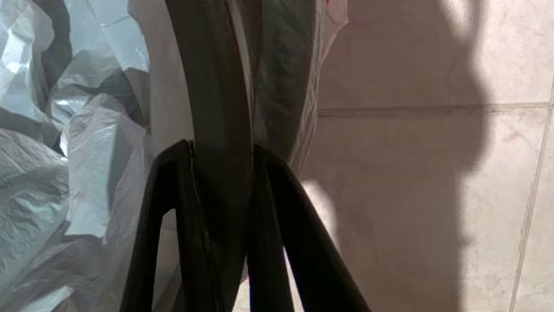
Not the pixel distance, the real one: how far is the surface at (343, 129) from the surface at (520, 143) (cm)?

11.6

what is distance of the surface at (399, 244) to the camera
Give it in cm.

44.5

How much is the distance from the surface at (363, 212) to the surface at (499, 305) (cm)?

13.1

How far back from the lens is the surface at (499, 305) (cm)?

46.7

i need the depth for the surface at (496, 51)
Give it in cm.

39.1

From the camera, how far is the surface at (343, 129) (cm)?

41.0

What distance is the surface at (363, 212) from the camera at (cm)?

43.5

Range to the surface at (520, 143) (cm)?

41.5

